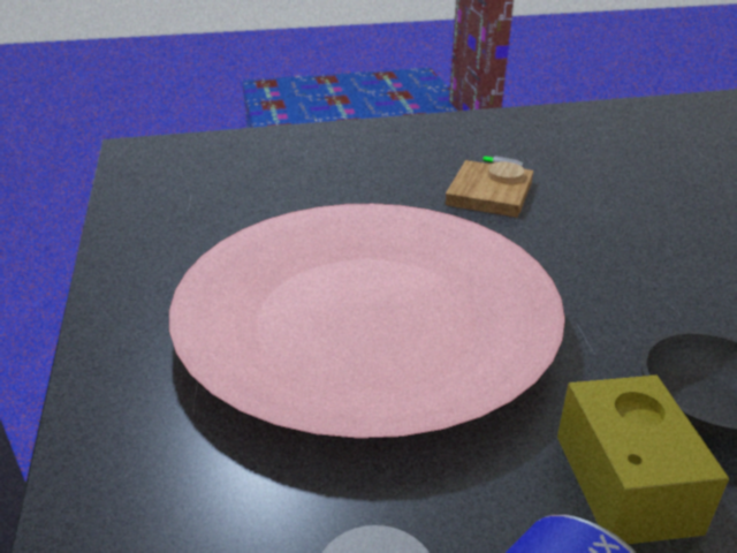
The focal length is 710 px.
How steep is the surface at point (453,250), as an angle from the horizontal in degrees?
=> 22
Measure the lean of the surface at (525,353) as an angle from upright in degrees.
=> 68
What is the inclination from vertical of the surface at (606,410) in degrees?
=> 90
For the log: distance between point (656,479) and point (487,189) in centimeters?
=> 35
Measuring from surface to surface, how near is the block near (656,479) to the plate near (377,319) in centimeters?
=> 2
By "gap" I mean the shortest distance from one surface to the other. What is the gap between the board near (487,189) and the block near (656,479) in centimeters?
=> 25
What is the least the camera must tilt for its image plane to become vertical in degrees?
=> 34
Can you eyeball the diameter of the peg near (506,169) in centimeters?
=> 3
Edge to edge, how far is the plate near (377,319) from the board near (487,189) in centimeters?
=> 6
